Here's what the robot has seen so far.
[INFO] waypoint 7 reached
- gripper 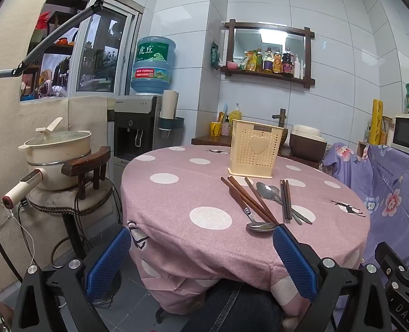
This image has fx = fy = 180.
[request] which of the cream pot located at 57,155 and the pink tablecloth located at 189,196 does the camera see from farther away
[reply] The cream pot is the farther one.
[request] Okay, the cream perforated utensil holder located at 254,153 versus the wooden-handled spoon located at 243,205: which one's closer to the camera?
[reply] The wooden-handled spoon is nearer.
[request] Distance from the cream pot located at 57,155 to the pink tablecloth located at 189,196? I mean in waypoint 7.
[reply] Roughly 44.8 centimeters.
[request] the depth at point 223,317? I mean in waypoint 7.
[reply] It's roughly 18.2 centimeters from the lens.
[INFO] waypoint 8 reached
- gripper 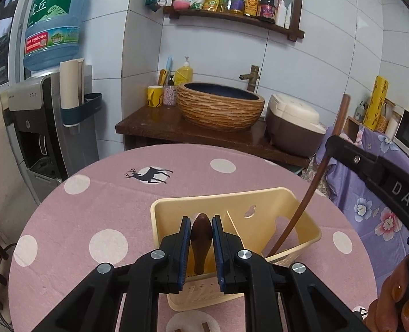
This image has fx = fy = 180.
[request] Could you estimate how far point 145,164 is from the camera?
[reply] 44.4 centimeters or so.
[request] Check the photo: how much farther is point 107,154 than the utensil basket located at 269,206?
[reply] I'd say 62.3 centimeters.
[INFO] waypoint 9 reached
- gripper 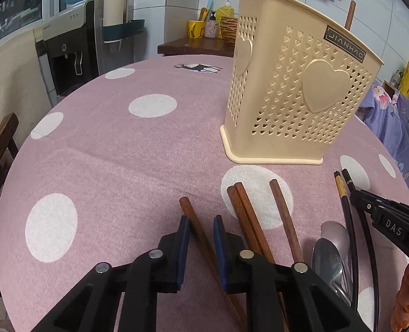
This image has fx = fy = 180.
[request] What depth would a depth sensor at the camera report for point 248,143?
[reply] Somewhere near 16.2 centimeters.
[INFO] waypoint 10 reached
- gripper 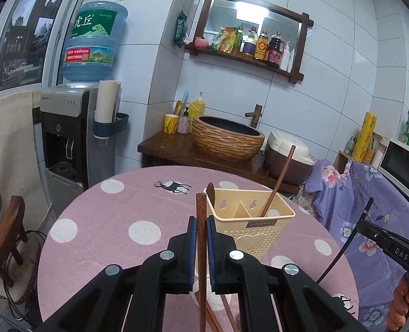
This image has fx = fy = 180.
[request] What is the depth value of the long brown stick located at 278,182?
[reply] Close to 30.5 centimeters.
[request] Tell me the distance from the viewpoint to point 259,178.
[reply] Around 76.9 centimeters.
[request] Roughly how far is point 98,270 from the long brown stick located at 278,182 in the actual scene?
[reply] They're about 36.5 centimeters apart.
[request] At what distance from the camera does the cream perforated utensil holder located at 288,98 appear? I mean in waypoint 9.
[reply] Its depth is about 12.3 centimeters.
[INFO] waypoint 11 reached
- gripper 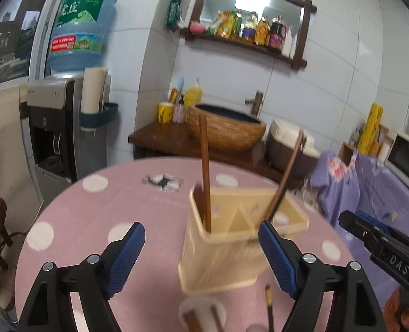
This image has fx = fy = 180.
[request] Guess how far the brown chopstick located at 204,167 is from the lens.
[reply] Looks like 18.8 centimeters.
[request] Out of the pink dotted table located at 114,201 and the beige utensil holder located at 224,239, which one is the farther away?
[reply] Farther: the pink dotted table
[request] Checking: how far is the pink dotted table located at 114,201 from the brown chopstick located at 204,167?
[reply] It's about 27.6 centimeters.
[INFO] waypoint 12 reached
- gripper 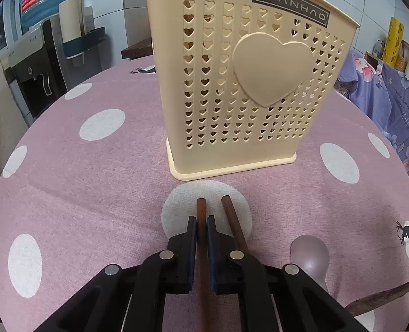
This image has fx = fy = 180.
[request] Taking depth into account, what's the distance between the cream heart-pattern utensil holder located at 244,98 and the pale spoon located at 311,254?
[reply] About 13.0 centimeters apart.
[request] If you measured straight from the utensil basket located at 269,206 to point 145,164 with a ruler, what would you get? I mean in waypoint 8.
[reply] That's roughly 34.6 centimeters.
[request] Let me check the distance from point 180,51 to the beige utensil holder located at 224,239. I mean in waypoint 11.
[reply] Roughly 113.7 centimeters in a straight line.
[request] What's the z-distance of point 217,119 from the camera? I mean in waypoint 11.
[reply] I'd estimate 68.0 centimeters.
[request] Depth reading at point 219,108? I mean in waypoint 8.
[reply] Close to 60.5 centimeters.
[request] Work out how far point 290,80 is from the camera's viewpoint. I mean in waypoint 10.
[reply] Looks like 96.3 centimeters.
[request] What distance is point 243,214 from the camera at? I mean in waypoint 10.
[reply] The camera is 28.9 centimeters from point 243,214.
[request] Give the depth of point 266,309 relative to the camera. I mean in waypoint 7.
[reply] Looks like 19.0 centimeters.
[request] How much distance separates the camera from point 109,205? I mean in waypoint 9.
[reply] 13.1 centimeters from the camera.
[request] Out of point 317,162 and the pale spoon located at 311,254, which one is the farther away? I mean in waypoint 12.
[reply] Probably point 317,162.
